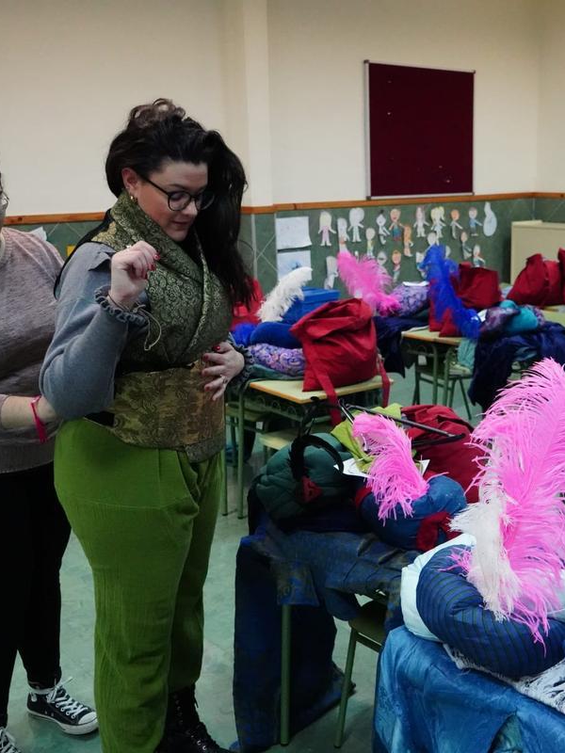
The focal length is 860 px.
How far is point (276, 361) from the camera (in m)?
3.719
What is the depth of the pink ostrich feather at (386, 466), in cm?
197.9
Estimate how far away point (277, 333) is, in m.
3.836
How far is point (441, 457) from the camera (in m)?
2.232
